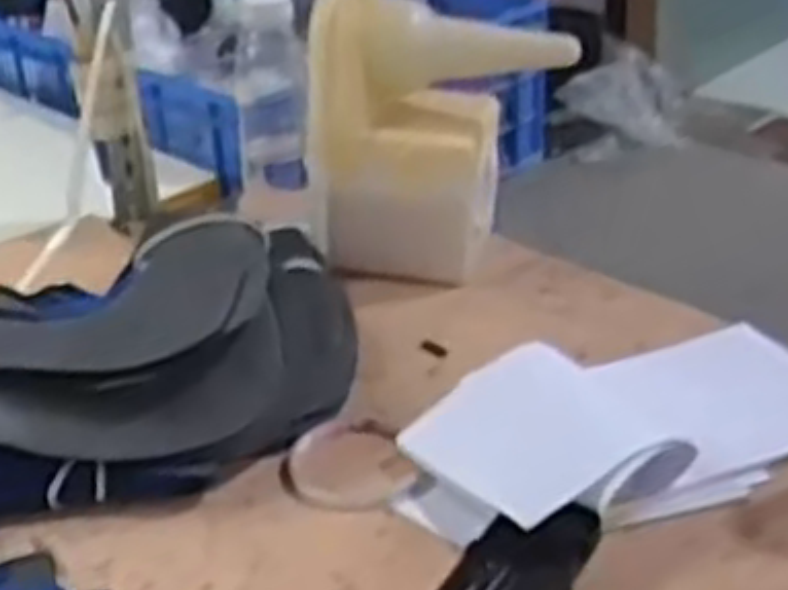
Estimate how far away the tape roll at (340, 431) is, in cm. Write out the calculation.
Endpoints: (277, 475), (420, 476)
Real size ≈ 8.5 cm
Size in the image = sqrt((420 - 277)^2 + (476 - 475)^2) = 143 px
Focal length ≈ 1320 px
Depth = focal length * real size / size in the image = 1320 * 8.5 / 143 = 78.5 cm
